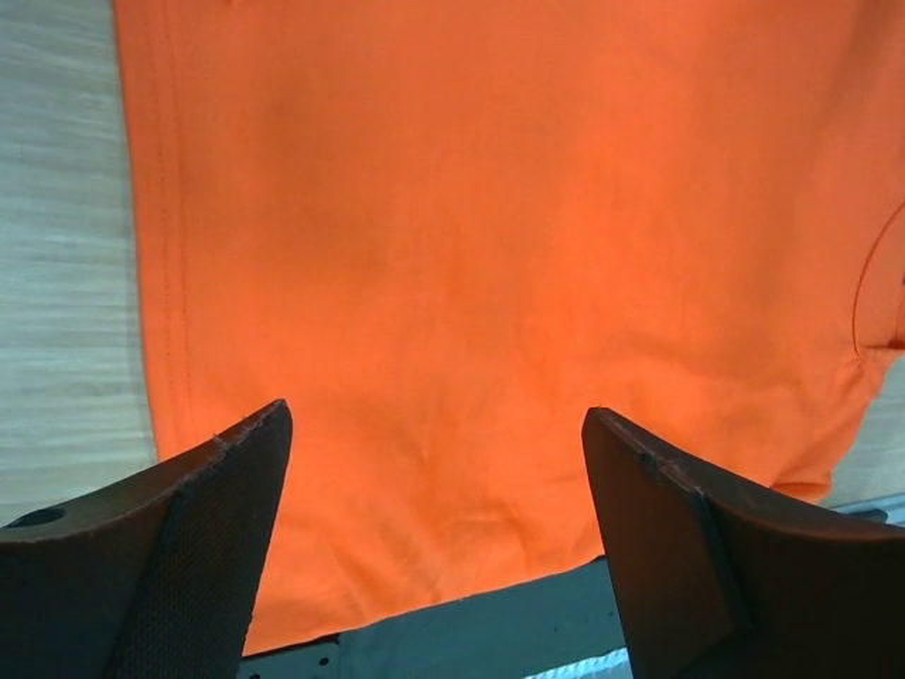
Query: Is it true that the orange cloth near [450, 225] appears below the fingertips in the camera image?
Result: No.
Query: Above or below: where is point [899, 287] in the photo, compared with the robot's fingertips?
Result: Above.
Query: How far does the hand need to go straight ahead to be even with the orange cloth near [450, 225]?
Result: About 13.7 cm.
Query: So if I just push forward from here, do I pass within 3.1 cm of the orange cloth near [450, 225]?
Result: no
